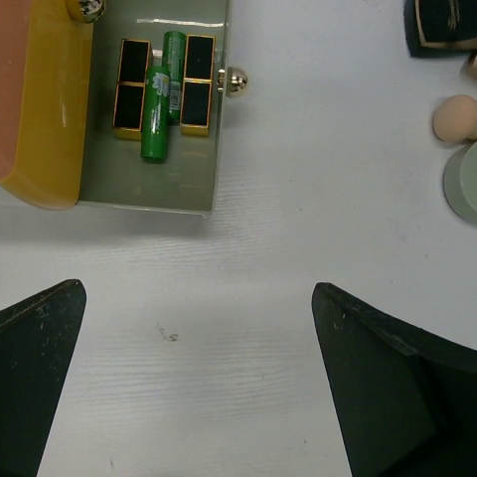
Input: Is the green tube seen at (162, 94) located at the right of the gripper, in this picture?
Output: no
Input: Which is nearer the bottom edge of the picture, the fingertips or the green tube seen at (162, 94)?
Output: the fingertips
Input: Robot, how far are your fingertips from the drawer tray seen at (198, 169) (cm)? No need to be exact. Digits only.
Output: 18
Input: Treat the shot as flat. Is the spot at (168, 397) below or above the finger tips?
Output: below
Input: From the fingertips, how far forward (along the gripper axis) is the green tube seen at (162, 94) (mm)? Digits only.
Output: 189
